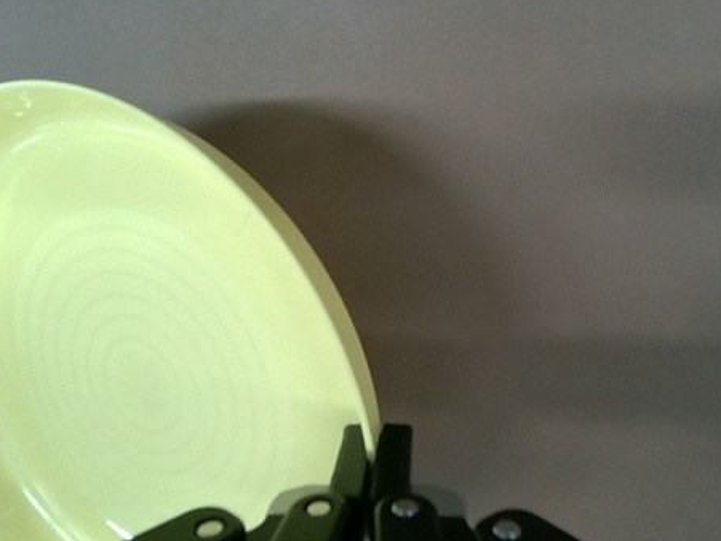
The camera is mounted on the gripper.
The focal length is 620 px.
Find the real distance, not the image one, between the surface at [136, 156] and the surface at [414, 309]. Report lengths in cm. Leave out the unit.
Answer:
11.2
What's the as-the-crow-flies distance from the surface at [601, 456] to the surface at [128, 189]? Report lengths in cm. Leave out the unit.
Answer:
18.7
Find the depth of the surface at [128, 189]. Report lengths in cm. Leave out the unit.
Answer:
16.4
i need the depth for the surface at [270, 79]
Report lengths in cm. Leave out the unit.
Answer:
21.4
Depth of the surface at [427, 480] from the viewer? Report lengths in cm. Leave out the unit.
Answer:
25.3
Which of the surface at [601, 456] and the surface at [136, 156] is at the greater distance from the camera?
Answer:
surface at [601, 456]
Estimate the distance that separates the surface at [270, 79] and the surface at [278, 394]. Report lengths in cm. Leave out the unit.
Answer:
11.0
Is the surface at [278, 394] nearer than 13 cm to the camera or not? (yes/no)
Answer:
No.
